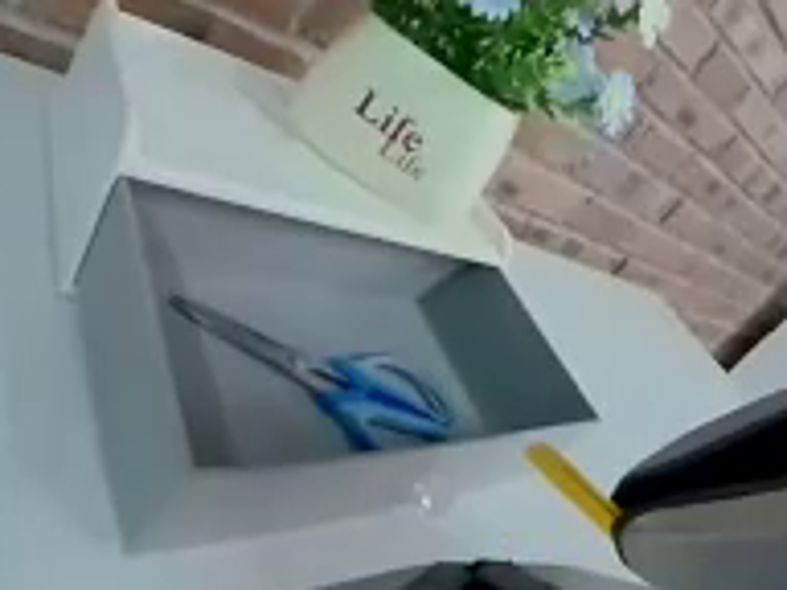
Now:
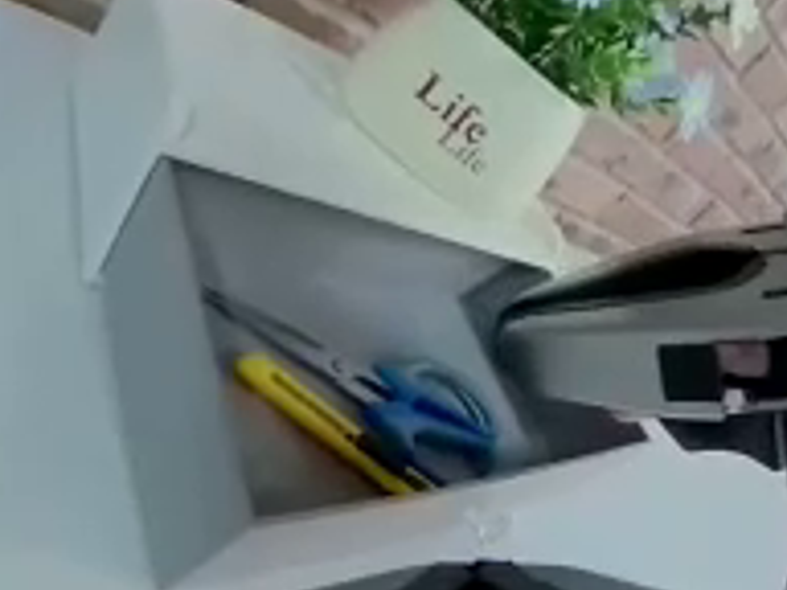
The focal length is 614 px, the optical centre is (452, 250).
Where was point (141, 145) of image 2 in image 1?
[104, 170]
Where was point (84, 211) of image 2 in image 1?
[59, 233]
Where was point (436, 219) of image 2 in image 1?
[383, 223]
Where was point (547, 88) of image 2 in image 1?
[476, 96]
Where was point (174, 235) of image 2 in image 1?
[135, 248]
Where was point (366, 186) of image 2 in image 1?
[311, 196]
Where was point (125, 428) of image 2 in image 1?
[98, 417]
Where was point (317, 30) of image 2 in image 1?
[269, 58]
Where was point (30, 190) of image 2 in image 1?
[11, 217]
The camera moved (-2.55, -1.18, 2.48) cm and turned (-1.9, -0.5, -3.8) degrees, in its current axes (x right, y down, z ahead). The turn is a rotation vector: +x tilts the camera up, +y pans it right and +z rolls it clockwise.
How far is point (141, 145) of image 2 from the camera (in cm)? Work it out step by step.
Same point in image 1: (104, 170)
Lens distortion: too large to triangulate
Depth by eye ≈ 20.0 cm
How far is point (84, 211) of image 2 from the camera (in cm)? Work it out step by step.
Same point in image 1: (59, 233)
Lens distortion: too large to triangulate
Depth by eye ≈ 22.9 cm
